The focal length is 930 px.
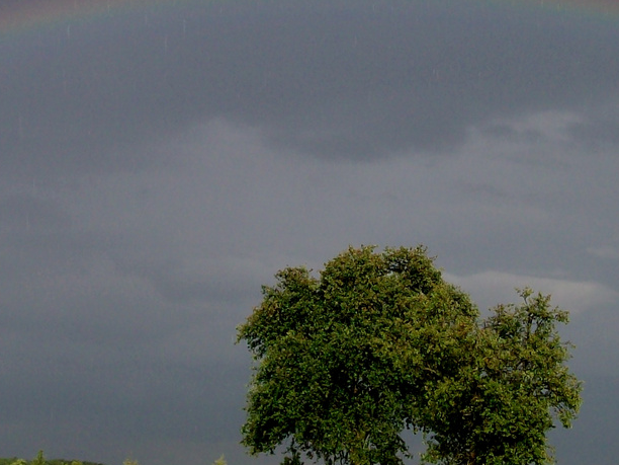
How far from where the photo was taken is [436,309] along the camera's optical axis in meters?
52.0

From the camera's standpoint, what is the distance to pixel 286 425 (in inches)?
2083

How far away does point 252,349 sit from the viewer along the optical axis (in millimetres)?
56946

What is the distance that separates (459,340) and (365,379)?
8448 millimetres

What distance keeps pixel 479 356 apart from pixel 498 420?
3348mm

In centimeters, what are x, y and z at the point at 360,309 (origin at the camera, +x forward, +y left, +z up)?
(5305, -296, -451)

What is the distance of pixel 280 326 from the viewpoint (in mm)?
55332

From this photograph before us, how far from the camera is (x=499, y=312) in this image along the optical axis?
155ft

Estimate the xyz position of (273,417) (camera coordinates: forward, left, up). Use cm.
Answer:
(5287, 200, -1063)

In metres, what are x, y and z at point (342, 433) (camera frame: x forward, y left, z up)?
(50.92, -1.84, -11.10)

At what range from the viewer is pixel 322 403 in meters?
52.1

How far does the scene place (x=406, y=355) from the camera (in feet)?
160

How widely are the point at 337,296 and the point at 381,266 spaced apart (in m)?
4.08

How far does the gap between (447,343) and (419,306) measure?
6401 millimetres

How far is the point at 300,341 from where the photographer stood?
169ft

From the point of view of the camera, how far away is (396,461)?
52330 millimetres
